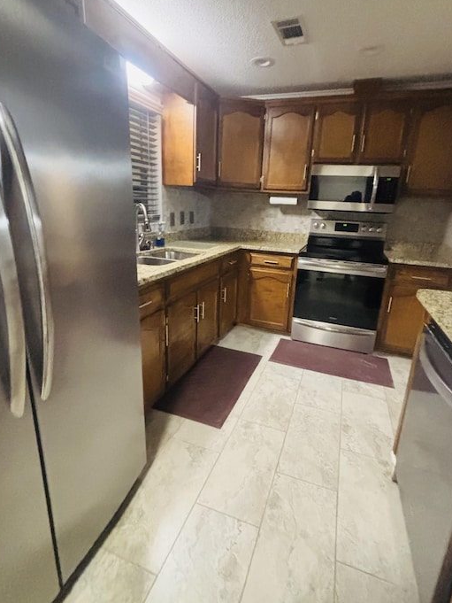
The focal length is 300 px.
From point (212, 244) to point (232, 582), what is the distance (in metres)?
2.40

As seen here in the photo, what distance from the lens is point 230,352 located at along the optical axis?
2773 millimetres

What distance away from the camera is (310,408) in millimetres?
2074

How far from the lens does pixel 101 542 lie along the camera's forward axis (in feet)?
4.15

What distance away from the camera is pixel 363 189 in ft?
8.67

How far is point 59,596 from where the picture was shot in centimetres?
109

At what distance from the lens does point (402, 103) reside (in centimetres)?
242

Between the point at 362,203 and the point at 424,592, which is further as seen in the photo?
the point at 362,203

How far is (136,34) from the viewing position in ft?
5.78

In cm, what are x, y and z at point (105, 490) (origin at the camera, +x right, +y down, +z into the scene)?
(-47, 74, 121)

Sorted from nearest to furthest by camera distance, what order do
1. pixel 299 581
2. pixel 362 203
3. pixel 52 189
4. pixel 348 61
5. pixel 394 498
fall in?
pixel 52 189
pixel 299 581
pixel 394 498
pixel 348 61
pixel 362 203

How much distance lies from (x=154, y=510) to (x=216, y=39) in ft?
8.98

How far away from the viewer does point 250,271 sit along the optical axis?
10.0ft

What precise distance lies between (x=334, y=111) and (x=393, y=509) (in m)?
2.96

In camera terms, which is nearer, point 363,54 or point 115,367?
point 115,367

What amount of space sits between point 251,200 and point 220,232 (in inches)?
21.2

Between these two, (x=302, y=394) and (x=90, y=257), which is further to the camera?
(x=302, y=394)

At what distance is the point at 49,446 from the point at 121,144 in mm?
1003

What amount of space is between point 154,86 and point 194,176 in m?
0.74

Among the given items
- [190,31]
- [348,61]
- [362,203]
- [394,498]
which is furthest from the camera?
[362,203]

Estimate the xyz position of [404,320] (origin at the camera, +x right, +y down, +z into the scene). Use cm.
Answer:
(160, 17, 265)

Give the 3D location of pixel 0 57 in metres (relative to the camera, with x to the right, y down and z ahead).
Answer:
(-0.50, -0.54, 0.63)

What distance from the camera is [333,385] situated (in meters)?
2.34
